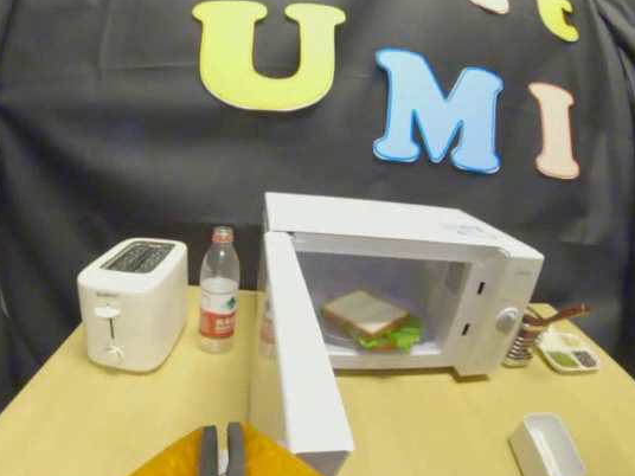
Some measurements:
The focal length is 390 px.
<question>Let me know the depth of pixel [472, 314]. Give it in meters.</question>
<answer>0.586 m</answer>
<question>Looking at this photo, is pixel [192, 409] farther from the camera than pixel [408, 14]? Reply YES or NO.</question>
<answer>NO</answer>
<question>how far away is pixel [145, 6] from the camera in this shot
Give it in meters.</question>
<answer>0.657 m</answer>
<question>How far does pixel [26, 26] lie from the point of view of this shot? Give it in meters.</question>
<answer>0.565 m</answer>
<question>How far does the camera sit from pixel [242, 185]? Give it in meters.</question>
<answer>0.803 m</answer>
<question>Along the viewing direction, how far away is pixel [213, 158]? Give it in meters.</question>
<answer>0.779 m</answer>
